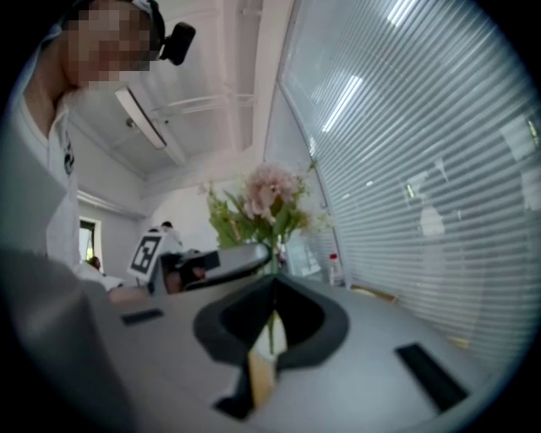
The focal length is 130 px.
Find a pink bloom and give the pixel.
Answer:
[269,188]

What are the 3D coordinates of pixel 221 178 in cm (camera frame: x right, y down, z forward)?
(-123.0, -85.0, 284.5)

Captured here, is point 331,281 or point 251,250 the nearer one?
point 251,250

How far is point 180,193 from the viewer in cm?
262.1

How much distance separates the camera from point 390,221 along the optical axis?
0.315 meters

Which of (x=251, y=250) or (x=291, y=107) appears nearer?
(x=251, y=250)

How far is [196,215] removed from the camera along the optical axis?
100.14 inches

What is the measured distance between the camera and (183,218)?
2483 mm

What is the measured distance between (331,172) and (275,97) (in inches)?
41.00

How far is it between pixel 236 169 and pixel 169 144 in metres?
1.615

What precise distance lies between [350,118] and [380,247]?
486mm

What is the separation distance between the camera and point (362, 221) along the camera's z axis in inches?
17.27

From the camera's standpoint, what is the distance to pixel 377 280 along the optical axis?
37.6 cm

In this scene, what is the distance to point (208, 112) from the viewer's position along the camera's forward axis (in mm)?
1938

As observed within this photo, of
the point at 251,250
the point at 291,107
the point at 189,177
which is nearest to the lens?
the point at 251,250

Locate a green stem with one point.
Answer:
(270, 331)

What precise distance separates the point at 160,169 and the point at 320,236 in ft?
13.708

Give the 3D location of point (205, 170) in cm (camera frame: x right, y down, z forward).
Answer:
(-168.7, -110.0, 285.6)

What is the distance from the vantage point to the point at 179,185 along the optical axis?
2.667 metres
